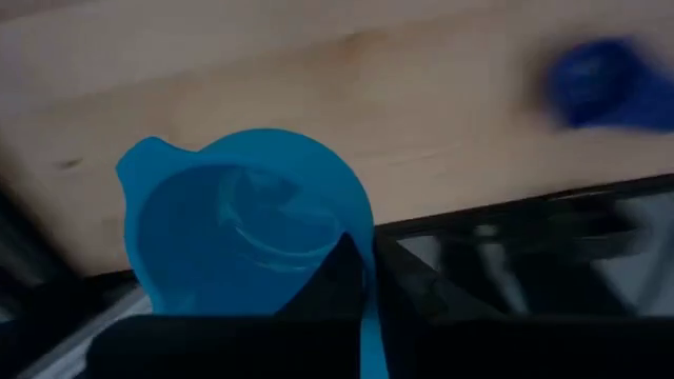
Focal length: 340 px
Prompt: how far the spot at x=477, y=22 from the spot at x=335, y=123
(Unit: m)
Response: Approx. 0.108 meters

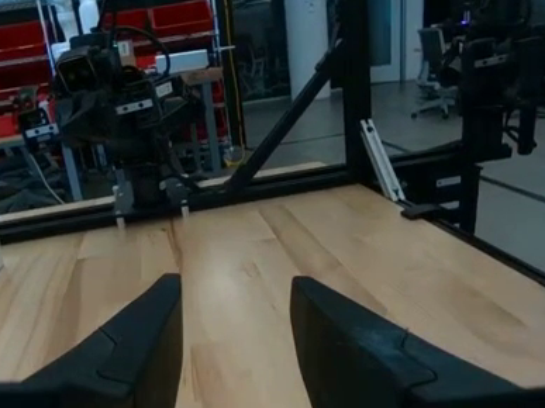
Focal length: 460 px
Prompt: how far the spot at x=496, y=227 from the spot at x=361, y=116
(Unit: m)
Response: Approx. 2.226 meters

